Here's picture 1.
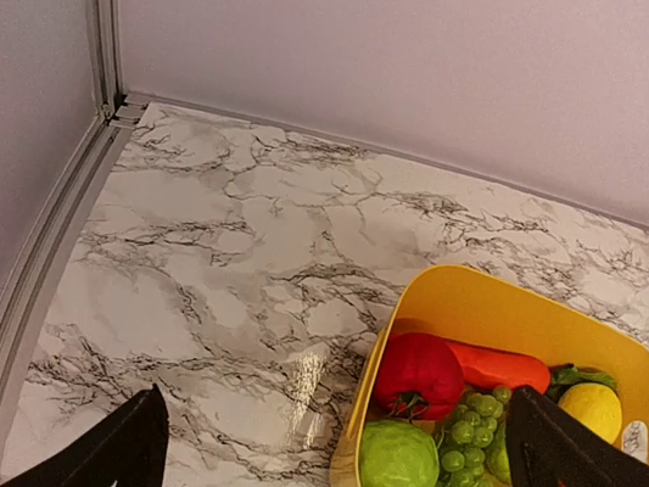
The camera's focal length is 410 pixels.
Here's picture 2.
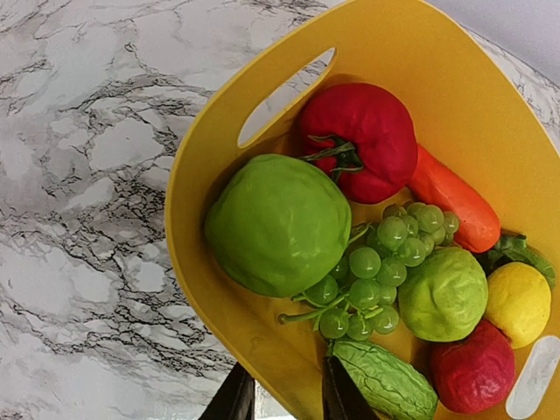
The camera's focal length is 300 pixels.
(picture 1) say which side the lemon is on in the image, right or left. right
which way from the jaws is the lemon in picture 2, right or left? right
